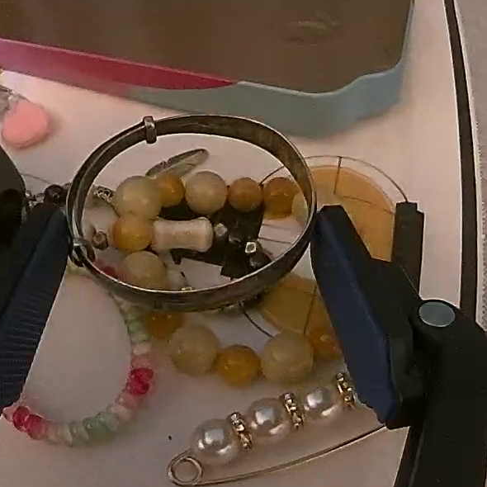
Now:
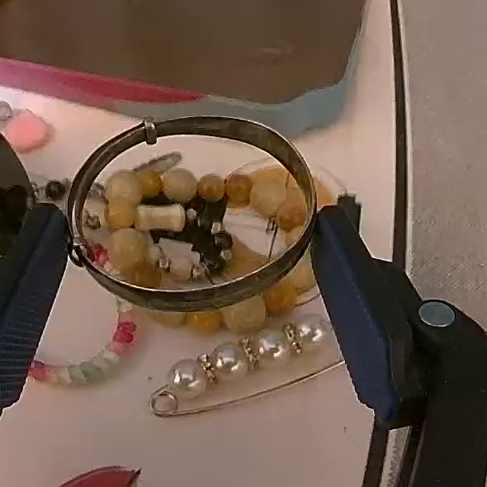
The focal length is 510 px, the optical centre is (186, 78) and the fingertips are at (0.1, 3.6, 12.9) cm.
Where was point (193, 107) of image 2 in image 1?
[224, 96]
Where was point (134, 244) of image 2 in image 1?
[151, 270]
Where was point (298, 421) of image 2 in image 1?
out of view
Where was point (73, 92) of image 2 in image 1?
[82, 76]
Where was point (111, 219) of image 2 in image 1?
[121, 237]
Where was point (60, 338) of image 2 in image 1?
[61, 386]
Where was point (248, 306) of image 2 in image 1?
[289, 350]
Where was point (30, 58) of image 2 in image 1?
[33, 38]
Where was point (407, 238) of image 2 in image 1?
[478, 258]
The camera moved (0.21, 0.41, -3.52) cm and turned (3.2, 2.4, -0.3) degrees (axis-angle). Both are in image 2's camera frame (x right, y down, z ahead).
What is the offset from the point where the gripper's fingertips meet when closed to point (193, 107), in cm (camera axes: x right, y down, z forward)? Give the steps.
Match in image 1: (224, 96)
Lens distortion: small
Corrected for the turn = (224, 96) rotated by (-3.2, -2.4, 0.3) degrees = (202, 125)
Disparity in y = 125 - 107 = 18 px
Pixels from centre = 125 - 78 = 47 px
Depth = (focal length * move down - pixels from centre * move ahead) / disparity = (510 * 0.41 - 47 * (-3.52)) / 18 = (209.1 - (-165.44)) / 18 = 374.54 / 18 = 20.8 cm
Right of the camera = (x - centre x) * depth / focal length = (193 - 186) * 20.8 / 510 = 0.3 cm
Down from the camera = (y - centre y) * depth / focal length = (107 - 78) * 20.8 / 510 = 1.2 cm
Offset = (right, down, depth) - fingertips = (0.3, 1.2, 20.8) - (0.1, 3.6, 12.9) = (0.2, -2.4, 7.9) cm
Between the fingers? no
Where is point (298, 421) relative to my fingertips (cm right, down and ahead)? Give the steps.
Match in image 1: out of view, so can't triangulate
Depth by eye ≈ 11.4 cm
Right of the camera ≈ 3.1 cm
Down from the camera ≈ 9.4 cm
Offset = (right, down, depth) - fingertips = (3.1, 9.4, 11.4) - (0.1, 3.6, 12.9) = (3.0, 5.8, -1.5) cm
Between the fingers? no
